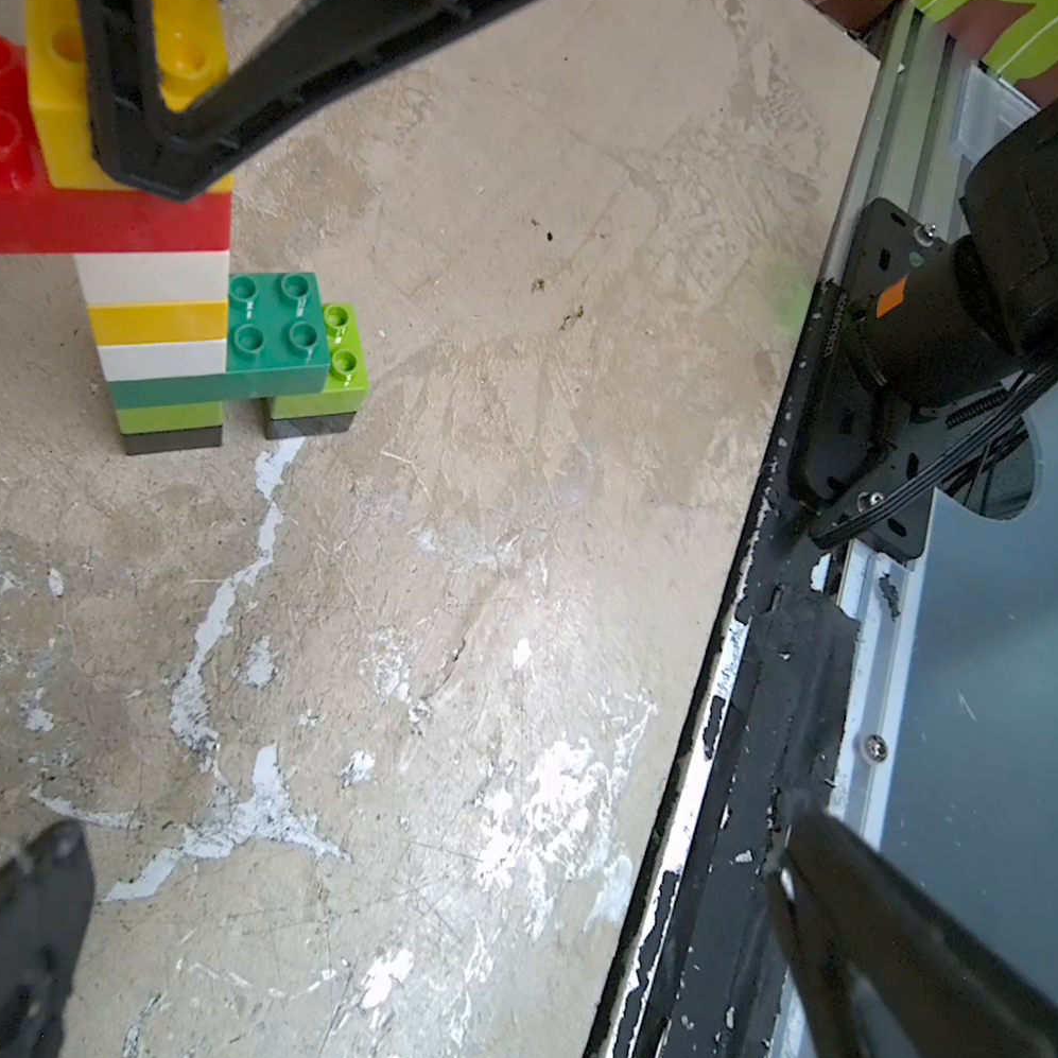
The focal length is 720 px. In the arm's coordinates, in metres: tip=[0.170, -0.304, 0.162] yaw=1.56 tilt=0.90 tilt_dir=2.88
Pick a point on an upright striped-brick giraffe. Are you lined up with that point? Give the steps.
Upright striped-brick giraffe: pixel (157, 315)
Where the gripper would land if lowered vertically: (310, 809)
Error right in the picture ≈ -0.055 m
Error up in the picture ≈ 0.105 m
Picture right, in the arm's axes = (cos(yaw), sin(yaw)) = (cos(1.56), sin(1.56)) = (0.011, 1.000)
Picture up, in the arm's axes = (-sin(yaw), cos(yaw)) = (-1.000, 0.011)
Move = error right · picture right + error up · picture up = -0.055 · (0.011, 1.000) + 0.105 · (-1.000, 0.011) = (-0.106, -0.054) m
Goal = tip + move = (0.170, -0.304) + (-0.106, -0.054) = (0.064, -0.358) m
Distance to move = √((-0.106)² + (-0.054)²) = 0.119 m
Lined up (within 0.02 m)? 0.119 ≥ 0.02, so no
